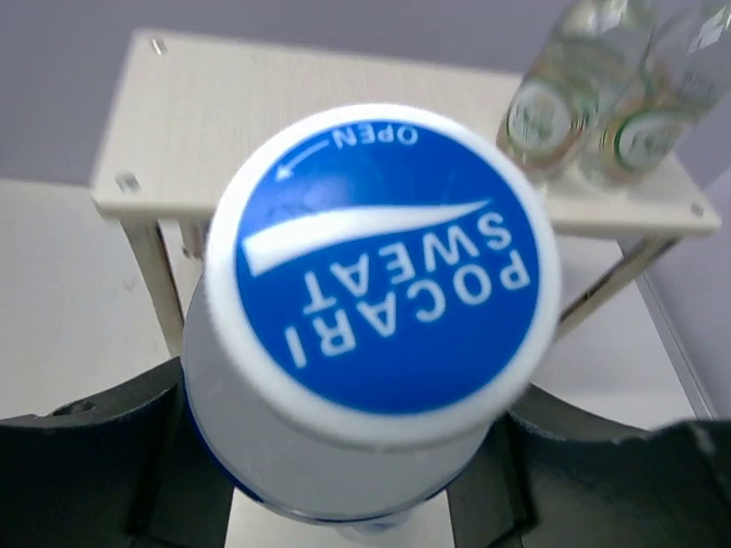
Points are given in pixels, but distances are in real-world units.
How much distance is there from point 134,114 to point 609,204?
380mm

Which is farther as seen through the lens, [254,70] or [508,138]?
[254,70]

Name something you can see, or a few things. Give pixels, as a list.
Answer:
- clear plastic bottle (377,287)

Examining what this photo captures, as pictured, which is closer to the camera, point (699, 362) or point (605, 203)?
point (605, 203)

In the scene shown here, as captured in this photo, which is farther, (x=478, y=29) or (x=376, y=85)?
(x=478, y=29)

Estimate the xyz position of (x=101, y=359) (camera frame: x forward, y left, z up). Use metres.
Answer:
(0.557, 0.330, -0.103)

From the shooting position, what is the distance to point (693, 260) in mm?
791

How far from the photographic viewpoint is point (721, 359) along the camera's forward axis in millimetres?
733

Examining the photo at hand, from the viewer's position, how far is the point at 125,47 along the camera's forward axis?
52.4cm

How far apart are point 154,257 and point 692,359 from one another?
87.5cm

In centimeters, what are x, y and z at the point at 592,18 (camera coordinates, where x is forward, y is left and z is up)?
(27.4, -14.1, 16.0)

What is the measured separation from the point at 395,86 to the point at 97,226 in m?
0.508

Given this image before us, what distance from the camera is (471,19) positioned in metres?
0.516

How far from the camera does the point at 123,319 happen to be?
59.2 cm

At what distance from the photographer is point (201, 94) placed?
1.135 feet

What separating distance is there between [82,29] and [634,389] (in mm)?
894

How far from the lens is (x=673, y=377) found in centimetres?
72.1

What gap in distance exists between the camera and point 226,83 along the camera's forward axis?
1.179 feet
